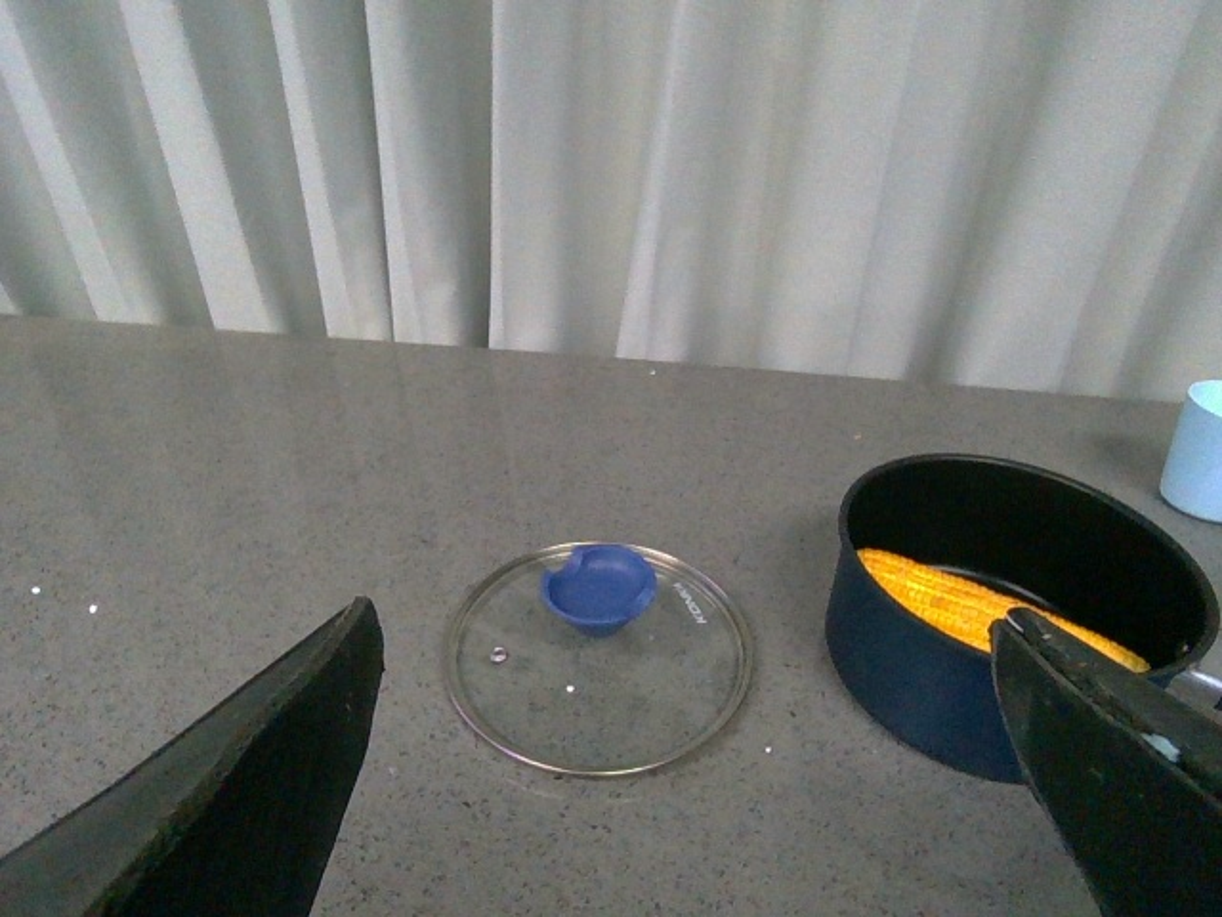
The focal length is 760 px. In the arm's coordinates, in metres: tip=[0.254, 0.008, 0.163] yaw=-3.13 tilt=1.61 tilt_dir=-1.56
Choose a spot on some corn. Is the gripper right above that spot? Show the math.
Corn: at (951, 602)
Going straight down, the gripper lands: below the image
Error right in the image ≈ 0.185 m
Error up in the image ≈ 0.257 m
Image right, in the arm's axes = (cos(yaw), sin(yaw)) = (cos(-3.13), sin(-3.13)) = (-1.000, -0.012)
Image up, in the arm's axes = (-sin(yaw), cos(yaw)) = (0.012, -1.000)
Move = error right · image right + error up · image up = 0.185 · (-1.000, -0.012) + 0.257 · (0.012, -1.000) = (-0.182, -0.259) m
Goal = tip + move = (0.254, 0.008) + (-0.182, -0.259) = (0.072, -0.251) m
Length of the move = √((-0.182)² + (-0.259)²) = 0.317 m
Lined up (within 0.02 m)? 0.317 ≥ 0.02, so no
